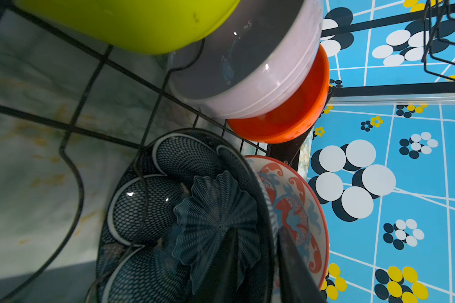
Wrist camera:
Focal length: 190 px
Q1. Do we move right or left to line up with the lime-green bowl near (145, 2)?
A1. left

Q2. The red-blue floral bowl near (295, 207) is to the right of the end effector, true?
A2. Yes.

Q3. Please check if the fingers are aligned to the orange bowl near (292, 116) within 0.018 m.
A3. No.

